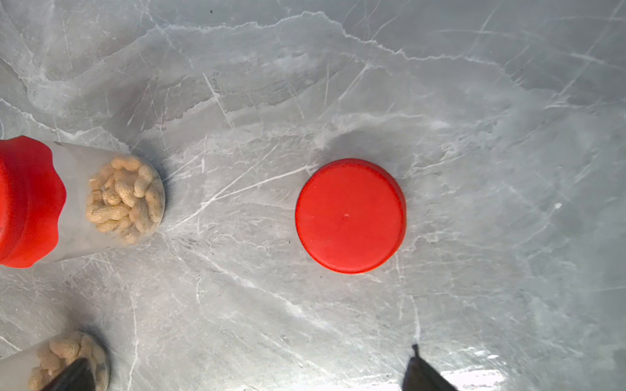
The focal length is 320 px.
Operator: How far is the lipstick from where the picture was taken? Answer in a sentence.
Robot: This image doesn't seem to have a lipstick in it.
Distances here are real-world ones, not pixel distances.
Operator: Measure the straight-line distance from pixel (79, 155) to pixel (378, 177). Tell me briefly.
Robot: Around 185 millimetres.
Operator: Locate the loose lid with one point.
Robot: (351, 215)
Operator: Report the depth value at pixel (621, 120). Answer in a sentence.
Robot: Pixel (621, 120) sits about 212 millimetres away.
